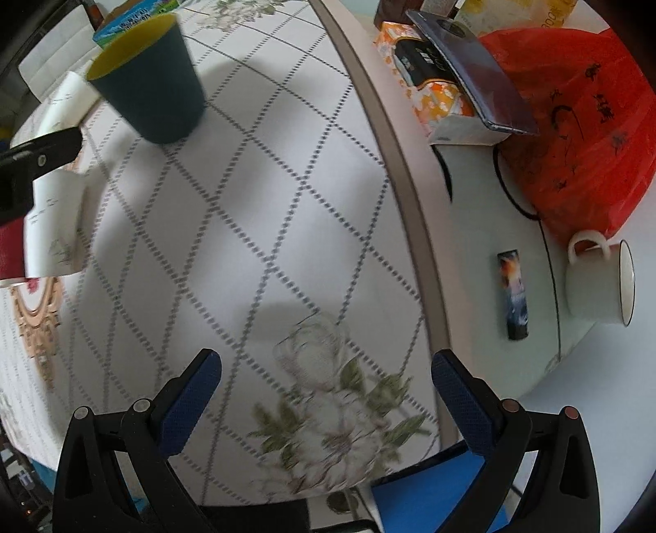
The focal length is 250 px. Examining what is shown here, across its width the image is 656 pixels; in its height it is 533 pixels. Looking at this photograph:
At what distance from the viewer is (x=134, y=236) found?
19.6 centimetres

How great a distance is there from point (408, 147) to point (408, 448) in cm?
31.4

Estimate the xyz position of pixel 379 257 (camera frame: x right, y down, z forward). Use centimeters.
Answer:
(4.7, -1.8, 22.0)

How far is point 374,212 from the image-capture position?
0.22m

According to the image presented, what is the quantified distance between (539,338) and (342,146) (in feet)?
1.11

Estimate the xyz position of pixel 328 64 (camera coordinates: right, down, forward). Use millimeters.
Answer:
(3, -265, 230)

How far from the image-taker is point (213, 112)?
0.21 metres

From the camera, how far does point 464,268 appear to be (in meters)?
0.23

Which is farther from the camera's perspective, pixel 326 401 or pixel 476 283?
pixel 476 283

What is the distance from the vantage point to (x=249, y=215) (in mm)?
210

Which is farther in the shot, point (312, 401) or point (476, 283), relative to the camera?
point (476, 283)

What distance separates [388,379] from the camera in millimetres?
214

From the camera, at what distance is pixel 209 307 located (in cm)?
20.2

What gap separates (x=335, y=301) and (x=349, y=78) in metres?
0.26

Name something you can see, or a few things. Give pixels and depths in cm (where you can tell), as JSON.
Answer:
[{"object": "red bag", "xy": [573, 131]}, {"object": "white mug", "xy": [600, 283]}, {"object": "dark bar", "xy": [514, 295], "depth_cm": 21.7}]

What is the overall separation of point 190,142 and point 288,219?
14.1cm

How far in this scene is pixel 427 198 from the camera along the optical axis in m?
0.23
